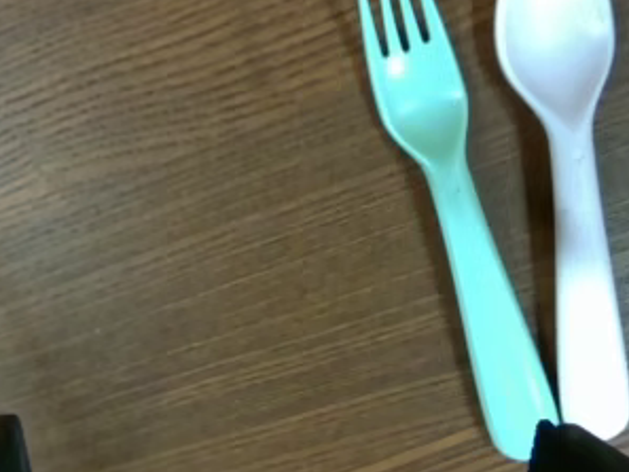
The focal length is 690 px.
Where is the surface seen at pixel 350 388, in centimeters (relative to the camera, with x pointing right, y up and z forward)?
(1.2, -4.9, 22.7)

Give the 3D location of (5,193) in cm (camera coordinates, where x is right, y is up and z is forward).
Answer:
(-9.6, 1.3, 21.0)

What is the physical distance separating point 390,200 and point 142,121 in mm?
79

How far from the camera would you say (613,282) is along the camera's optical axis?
0.699 feet

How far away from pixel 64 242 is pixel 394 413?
0.12 metres

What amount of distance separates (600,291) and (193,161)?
5.08 inches

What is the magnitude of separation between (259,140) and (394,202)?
0.05m

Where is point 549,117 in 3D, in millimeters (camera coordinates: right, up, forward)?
(67, 34, 195)

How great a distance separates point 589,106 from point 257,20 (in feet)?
0.32

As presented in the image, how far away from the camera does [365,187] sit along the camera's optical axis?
0.691ft

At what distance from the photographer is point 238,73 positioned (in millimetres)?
202

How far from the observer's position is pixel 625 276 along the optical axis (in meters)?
0.22

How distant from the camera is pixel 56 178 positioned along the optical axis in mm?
209

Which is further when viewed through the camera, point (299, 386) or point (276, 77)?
point (299, 386)

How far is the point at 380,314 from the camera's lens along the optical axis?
0.22 m

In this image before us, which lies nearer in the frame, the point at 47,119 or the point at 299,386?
the point at 47,119

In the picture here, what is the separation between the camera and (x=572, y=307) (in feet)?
0.69

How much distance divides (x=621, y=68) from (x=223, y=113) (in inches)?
4.68

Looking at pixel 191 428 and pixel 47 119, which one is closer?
pixel 47 119

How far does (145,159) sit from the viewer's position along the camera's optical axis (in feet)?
0.68

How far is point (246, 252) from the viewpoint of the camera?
215mm
